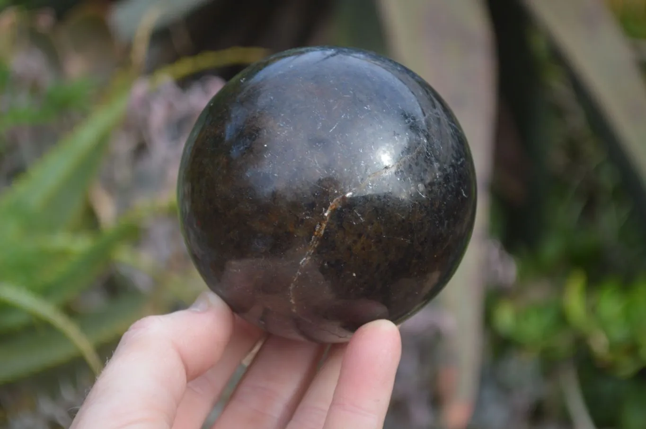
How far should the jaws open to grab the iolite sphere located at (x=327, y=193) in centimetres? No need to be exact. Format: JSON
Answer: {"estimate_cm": 8}
